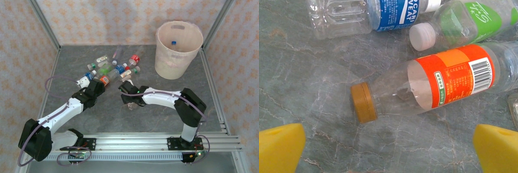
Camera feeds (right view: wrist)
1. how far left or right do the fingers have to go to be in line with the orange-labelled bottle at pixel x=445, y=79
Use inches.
For the orange-labelled bottle at pixel x=445, y=79: 2.1 inches to the right.
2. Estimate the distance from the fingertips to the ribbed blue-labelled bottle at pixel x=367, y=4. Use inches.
The ribbed blue-labelled bottle at pixel x=367, y=4 is 5.1 inches away.
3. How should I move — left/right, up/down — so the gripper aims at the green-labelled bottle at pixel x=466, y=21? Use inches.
Go 3.5 inches to the right and 1.4 inches up.
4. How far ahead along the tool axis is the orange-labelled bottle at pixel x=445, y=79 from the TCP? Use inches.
Something like 2.9 inches.
